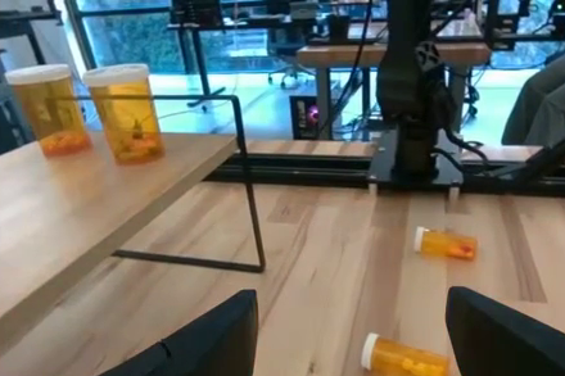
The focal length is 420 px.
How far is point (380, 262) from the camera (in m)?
0.441
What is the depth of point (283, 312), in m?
0.385
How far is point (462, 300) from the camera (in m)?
0.097
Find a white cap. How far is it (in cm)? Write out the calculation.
Position in the image: (125, 72)
Edges: (82, 79), (147, 71)
Size in the image = sqrt((147 - 82)^2 + (79 - 71)^2) = 65 px
Real size ≈ 4.3 cm
Depth = focal length * real size / size in the image = 420 * 4.3 / 65 = 27.8 cm
